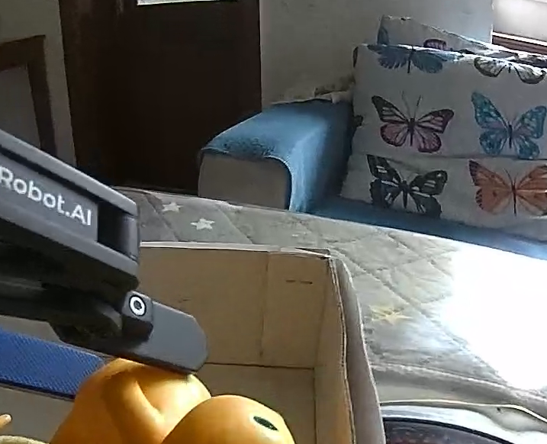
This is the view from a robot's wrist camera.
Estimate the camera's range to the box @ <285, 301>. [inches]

10.8 in

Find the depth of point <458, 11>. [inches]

65.9 in

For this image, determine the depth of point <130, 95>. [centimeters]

237.3 cm

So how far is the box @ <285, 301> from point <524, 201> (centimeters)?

123.4 cm

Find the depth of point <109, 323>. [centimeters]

12.9 cm

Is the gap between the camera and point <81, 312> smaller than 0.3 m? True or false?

True

